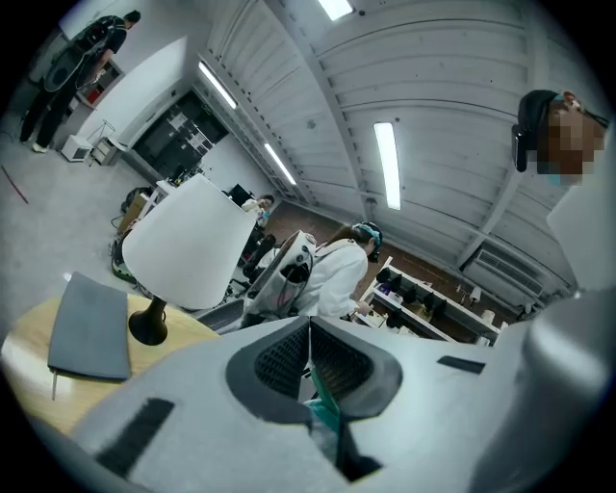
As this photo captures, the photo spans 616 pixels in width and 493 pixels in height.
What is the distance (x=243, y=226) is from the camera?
8.90 inches

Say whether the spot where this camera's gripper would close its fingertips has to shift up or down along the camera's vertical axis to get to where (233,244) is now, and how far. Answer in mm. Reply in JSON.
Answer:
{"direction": "up", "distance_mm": 55}

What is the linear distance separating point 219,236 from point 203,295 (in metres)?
0.093

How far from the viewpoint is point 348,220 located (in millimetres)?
3745

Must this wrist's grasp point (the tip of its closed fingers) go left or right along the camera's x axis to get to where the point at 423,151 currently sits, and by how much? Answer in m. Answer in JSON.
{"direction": "right", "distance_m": 1.393}

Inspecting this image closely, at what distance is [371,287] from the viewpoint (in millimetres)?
2078

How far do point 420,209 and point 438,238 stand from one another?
2.430ft

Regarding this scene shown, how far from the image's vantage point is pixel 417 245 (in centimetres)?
280.4

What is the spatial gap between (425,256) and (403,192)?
1330mm

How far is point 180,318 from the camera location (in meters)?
0.320

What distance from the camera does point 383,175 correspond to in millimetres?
2098

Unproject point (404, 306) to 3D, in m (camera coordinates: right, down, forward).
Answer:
(1.411, 0.906, 1.799)

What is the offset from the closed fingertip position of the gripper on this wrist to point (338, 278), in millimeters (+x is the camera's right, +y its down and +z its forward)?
(120, 90, 486)

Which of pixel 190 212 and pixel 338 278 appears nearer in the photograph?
pixel 190 212

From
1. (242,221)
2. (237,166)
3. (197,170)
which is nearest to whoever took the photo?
(242,221)

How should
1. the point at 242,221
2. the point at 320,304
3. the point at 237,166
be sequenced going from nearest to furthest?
the point at 242,221 < the point at 320,304 < the point at 237,166

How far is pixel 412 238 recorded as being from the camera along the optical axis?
2773mm

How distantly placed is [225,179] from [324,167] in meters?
3.200

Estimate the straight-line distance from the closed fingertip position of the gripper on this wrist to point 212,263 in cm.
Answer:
16.9

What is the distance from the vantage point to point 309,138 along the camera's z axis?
2.448m

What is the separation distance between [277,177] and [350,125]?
340.0 centimetres

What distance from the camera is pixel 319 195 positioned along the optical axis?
436.5 cm

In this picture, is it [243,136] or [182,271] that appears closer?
[182,271]

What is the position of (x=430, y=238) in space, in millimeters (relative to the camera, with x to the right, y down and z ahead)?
(2394, -126, 2341)

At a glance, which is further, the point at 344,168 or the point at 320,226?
the point at 320,226

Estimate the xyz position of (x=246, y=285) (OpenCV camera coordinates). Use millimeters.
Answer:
(-1133, 756, 2523)

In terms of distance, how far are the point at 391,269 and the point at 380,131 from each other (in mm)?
1877
